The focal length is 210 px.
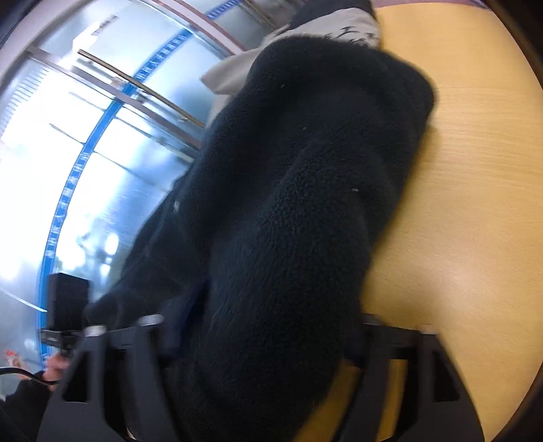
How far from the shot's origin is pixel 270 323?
0.204ft

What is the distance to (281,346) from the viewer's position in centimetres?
6.0

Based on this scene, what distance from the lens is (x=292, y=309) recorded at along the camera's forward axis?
2.48 inches

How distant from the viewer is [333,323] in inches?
2.54
